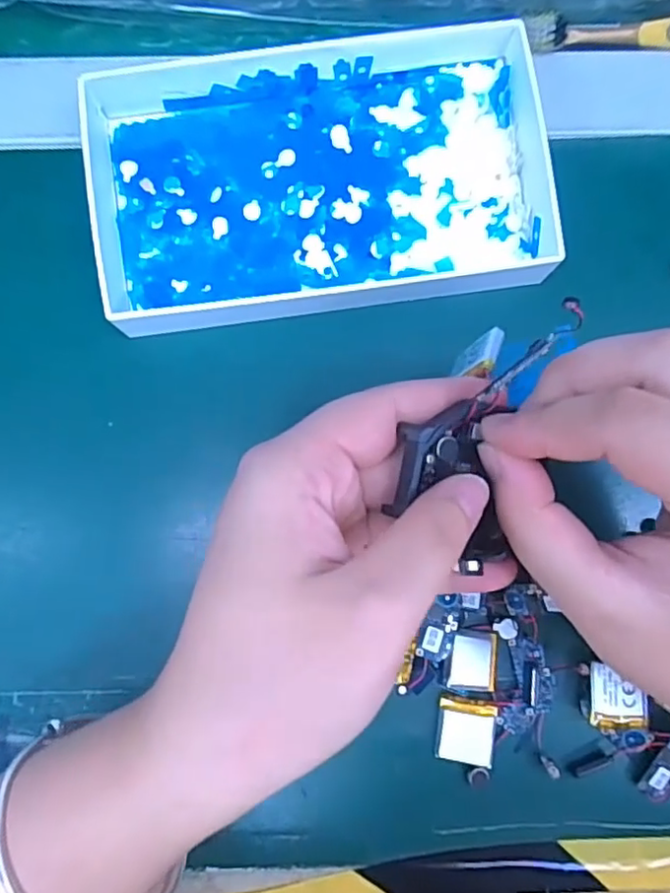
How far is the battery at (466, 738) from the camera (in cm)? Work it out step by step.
Edge pixels: (469, 700), (462, 764)
Physical span ≈ 2.5 cm
Span in pixels = sqrt((469 - 462)^2 + (764 - 700)^2) = 64 px
Focal length ≈ 620 px
Depth = focal length * physical span / span in pixels = 620 * 2.5 / 64 = 24.2 cm
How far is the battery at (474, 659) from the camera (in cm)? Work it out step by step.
Edge pixels: (470, 631), (470, 692)
Physical span ≈ 2.3 cm
Span in pixels = 692 - 631 = 61 px
Depth = focal length * physical span / span in pixels = 620 * 2.3 / 61 = 23.4 cm
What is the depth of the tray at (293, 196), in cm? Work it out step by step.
Edge pixels: (87, 209), (549, 146)
Physical span ≈ 19.1 cm
Span in pixels = sqrt((549 - 87)^2 + (209 - 146)^2) = 466 px
Depth = focal length * physical span / span in pixels = 620 * 19.1 / 466 = 25.4 cm
